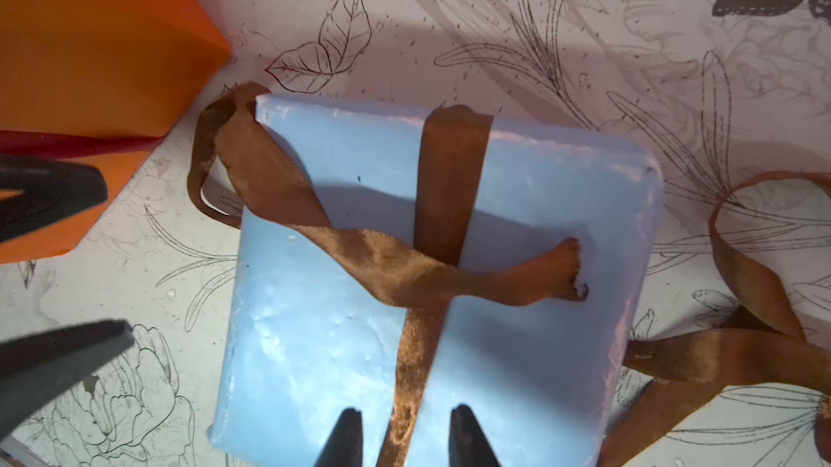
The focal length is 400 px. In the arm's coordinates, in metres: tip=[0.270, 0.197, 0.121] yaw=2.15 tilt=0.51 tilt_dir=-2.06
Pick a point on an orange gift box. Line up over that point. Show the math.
Orange gift box: at (35, 39)
Going straight down, the gripper lands at: (433, 373)
Gap right in the picture ≈ -0.145 m
Gap up in the picture ≈ 0.107 m
Picture right, in the arm's axes = (cos(yaw), sin(yaw)) = (cos(2.15), sin(2.15)) = (-0.547, 0.837)
Picture up, in the arm's axes = (-sin(yaw), cos(yaw)) = (-0.837, -0.547)
Move = gap right · picture right + gap up · picture up = -0.145 · (-0.547, 0.837) + 0.107 · (-0.837, -0.547) = (-0.010, -0.180) m
New position = tip + move = (0.270, 0.197) + (-0.010, -0.180) = (0.260, 0.017) m
Length of the move = √((-0.010)² + (-0.180)²) = 0.180 m
Already lined up (within 0.02 m)? 0.180 ≥ 0.02, so no
